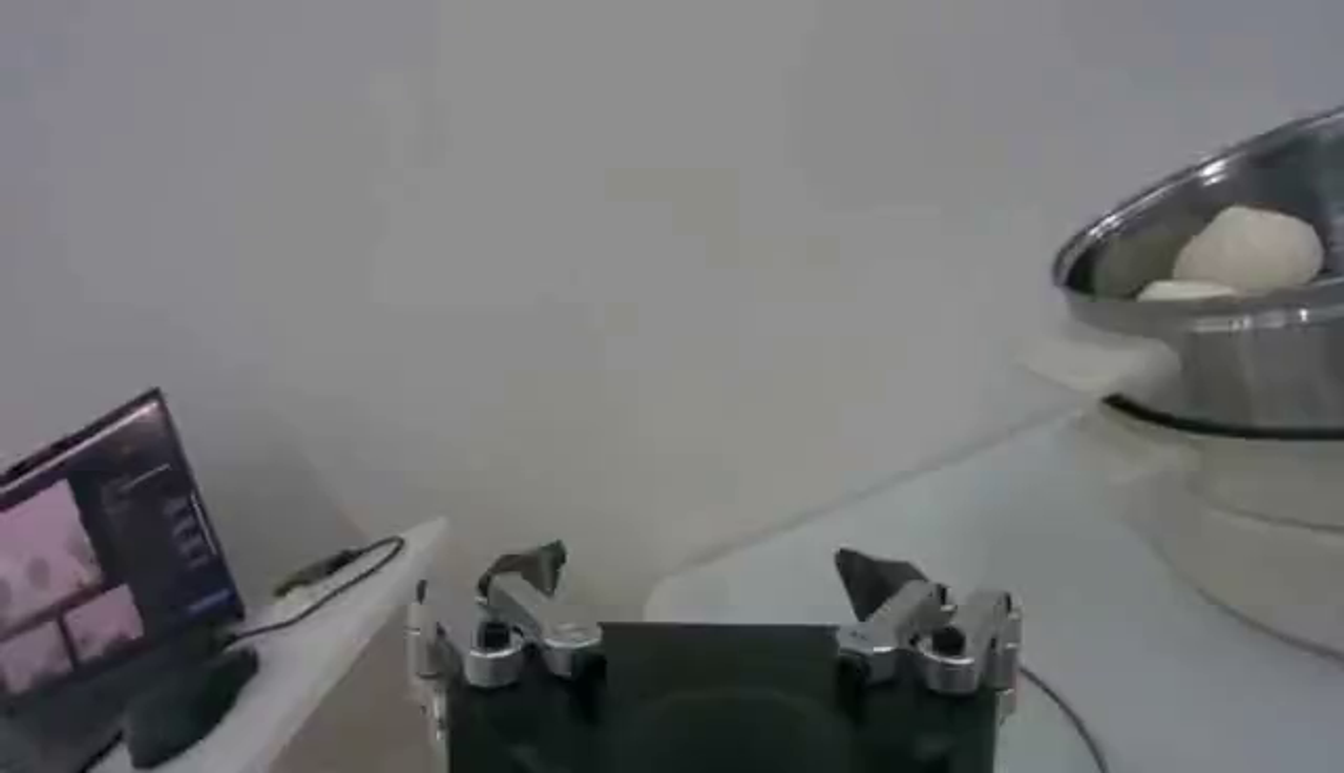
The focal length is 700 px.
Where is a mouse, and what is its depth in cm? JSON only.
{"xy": [175, 713], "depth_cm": 47.2}
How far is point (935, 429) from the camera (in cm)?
73.1
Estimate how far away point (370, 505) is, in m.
0.831
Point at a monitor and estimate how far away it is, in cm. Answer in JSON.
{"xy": [114, 570], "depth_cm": 72.3}
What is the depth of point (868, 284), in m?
0.690
